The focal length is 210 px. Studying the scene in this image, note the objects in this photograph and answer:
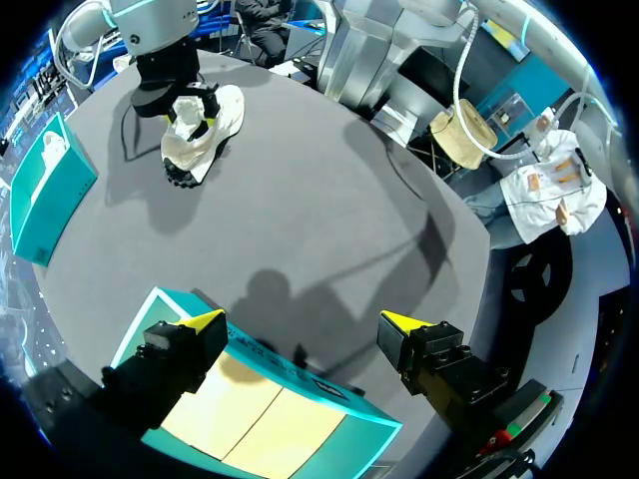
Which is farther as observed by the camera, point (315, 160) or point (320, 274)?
point (315, 160)

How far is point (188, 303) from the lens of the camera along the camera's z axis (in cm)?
22.1

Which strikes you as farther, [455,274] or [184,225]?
[455,274]

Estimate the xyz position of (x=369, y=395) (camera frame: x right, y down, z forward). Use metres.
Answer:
(0.112, 0.311, 0.324)

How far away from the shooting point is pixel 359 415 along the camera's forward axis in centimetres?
18.6

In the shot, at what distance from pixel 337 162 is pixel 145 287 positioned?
0.48m

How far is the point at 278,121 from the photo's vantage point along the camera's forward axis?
45.7cm

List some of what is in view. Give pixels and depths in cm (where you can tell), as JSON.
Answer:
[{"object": "shoebox", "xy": [291, 374]}, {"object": "distant shoe", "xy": [206, 138], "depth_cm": 31.3}]

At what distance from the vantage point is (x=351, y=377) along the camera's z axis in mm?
330

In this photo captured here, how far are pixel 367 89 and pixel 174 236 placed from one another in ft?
2.95

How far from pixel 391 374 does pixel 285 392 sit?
8.58 inches

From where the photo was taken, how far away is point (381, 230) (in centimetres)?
43.5

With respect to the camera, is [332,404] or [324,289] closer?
[332,404]

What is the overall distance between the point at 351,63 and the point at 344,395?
0.99 metres

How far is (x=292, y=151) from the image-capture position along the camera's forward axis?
43.8 centimetres

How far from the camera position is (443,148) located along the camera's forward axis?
131.6 centimetres

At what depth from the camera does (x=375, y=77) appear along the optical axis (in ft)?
2.15

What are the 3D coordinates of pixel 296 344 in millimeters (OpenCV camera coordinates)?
(-29, 180, 328)
